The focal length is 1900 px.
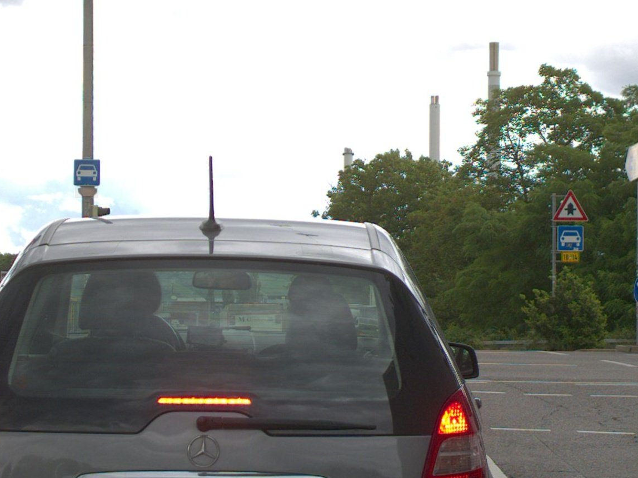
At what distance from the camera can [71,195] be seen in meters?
43.3

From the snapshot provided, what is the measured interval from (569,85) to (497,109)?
124 inches

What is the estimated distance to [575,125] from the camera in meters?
72.1

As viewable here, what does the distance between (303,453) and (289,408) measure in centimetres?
51

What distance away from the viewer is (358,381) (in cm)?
555

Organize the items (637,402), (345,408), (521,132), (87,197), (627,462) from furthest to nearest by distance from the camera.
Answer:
(521,132) → (87,197) → (637,402) → (627,462) → (345,408)

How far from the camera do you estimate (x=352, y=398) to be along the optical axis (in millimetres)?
5091

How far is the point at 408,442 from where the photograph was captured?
5.16m

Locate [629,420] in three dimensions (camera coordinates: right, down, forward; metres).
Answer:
(2.78, 1.62, 17.08)

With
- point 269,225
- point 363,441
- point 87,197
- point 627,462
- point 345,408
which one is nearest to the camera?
point 363,441

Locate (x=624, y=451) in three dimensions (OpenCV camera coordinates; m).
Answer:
(2.30, 1.58, 14.32)

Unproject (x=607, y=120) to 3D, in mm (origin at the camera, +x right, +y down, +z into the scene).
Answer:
(10825, -4437, 71578)

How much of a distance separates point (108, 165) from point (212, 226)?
123ft

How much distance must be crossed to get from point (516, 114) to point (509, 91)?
3215 millimetres

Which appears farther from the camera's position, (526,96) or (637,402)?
(526,96)

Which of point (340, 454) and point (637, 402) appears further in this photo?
point (637, 402)

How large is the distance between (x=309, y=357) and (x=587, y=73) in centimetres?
7047

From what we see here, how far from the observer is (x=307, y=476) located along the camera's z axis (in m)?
5.06

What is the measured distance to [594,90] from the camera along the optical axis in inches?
2932

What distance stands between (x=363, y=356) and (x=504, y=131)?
227ft

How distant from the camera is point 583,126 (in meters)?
72.5

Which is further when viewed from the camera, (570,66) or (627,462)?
(570,66)

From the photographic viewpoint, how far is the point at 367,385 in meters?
5.20
